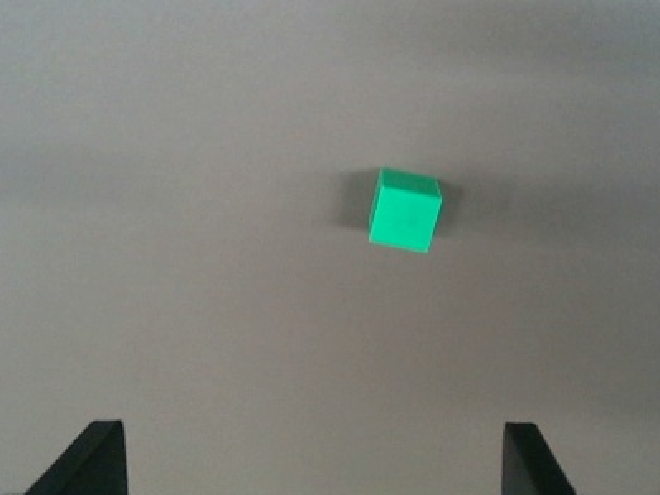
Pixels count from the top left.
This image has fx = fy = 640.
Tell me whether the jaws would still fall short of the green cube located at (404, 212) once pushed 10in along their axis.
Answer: No
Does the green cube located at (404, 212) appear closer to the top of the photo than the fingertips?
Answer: Yes
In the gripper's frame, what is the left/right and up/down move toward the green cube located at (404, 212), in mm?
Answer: right 36, up 51
